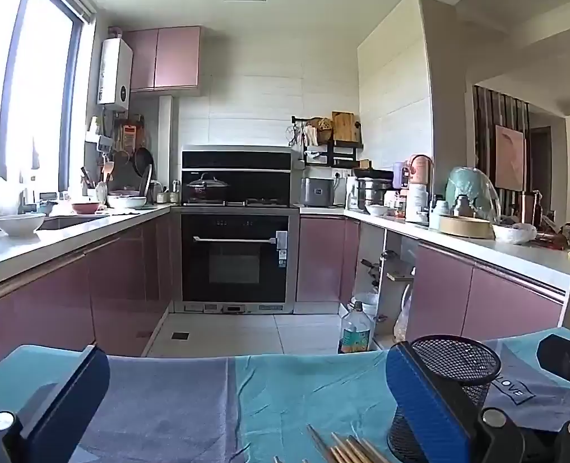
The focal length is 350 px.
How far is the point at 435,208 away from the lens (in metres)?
1.58

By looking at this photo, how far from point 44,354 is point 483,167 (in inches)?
152.01

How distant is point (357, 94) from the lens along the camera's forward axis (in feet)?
9.50

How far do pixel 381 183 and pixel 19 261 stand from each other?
2000 mm

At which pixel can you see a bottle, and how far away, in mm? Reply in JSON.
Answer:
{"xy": [355, 330], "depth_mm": 1807}

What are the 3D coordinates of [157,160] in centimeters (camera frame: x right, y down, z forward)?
(-104.9, -60.1, 269.3)

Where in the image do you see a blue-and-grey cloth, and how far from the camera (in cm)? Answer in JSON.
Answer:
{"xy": [177, 448], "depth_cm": 23.9}

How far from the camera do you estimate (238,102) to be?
277.7cm

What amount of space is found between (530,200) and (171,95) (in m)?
2.64

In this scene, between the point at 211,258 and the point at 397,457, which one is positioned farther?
the point at 211,258

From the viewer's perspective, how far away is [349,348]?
71.35 inches

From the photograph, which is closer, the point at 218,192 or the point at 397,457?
the point at 397,457

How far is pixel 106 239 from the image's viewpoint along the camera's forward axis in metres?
1.16

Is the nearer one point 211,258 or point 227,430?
point 227,430

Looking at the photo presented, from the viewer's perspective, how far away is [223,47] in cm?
267.9

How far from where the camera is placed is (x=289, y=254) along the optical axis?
2.44 metres

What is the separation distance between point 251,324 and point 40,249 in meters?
1.78

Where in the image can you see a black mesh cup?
(474,393)

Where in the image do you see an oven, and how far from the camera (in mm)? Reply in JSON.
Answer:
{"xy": [236, 252], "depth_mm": 2398}

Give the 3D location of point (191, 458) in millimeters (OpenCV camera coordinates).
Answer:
(-72, 185, 230)

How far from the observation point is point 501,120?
125.19 inches
